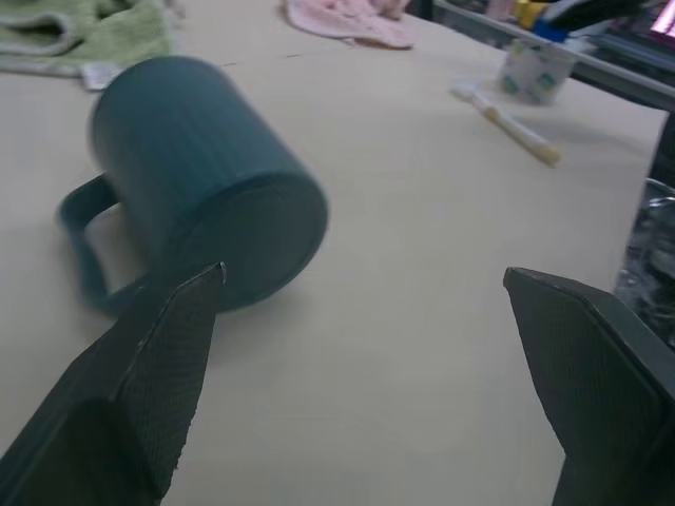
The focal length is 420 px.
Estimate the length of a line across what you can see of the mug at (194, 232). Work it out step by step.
Real size ≈ 10.1 cm
Edge pixels: (92, 113), (254, 301)
Apparent size = √((254 − 92)² + (301 − 113)²) = 248 px
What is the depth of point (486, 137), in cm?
39.5
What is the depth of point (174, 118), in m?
0.15
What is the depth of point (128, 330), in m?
0.07
